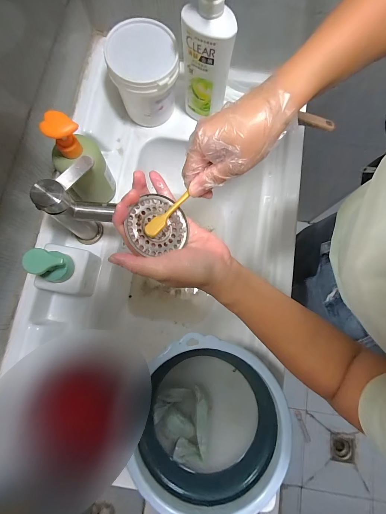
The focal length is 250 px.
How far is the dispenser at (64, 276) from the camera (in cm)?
38.8
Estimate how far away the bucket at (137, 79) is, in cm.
47.7
